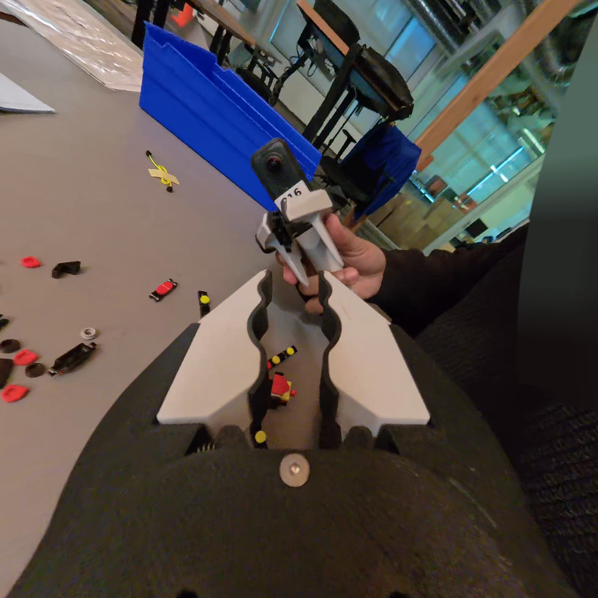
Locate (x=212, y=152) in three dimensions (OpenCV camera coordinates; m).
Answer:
(-0.143, -0.242, 0.414)

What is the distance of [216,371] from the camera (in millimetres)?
76

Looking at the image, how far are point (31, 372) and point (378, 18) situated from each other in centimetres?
715.9

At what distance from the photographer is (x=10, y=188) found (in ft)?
0.643

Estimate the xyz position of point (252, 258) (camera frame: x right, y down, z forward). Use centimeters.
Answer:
(-6.3, -5.4, 33.8)

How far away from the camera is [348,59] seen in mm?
1248

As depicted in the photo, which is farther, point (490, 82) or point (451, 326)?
point (490, 82)

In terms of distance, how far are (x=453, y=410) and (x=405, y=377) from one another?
0.54 inches

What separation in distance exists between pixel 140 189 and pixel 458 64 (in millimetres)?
5622

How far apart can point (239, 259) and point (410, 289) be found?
0.231m

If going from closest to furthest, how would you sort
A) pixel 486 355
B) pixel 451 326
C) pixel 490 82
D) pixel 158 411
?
1. pixel 158 411
2. pixel 486 355
3. pixel 451 326
4. pixel 490 82

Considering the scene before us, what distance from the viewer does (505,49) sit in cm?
192.9

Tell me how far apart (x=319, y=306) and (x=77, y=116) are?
362mm

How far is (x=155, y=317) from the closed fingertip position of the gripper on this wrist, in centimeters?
13.1

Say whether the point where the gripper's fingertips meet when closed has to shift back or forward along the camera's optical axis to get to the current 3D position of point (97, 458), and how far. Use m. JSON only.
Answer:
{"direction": "back", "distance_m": 0.097}

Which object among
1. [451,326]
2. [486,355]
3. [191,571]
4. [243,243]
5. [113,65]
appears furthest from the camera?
[113,65]

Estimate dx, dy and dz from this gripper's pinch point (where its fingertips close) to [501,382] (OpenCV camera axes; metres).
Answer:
(0.144, 0.074, 0.026)

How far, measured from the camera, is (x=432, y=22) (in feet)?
13.678

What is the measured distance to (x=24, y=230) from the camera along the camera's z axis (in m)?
0.183

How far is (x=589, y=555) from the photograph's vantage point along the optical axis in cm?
11.0

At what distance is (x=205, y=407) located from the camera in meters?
0.066

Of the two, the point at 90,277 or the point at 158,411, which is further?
the point at 90,277

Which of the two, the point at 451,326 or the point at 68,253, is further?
the point at 451,326

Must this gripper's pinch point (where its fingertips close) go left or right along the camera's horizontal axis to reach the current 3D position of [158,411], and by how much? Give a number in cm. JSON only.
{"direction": "left", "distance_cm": 3.6}

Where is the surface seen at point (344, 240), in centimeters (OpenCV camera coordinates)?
(4.4, -5.6, 24.0)

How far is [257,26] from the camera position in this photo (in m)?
4.714

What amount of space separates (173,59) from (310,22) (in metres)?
1.482
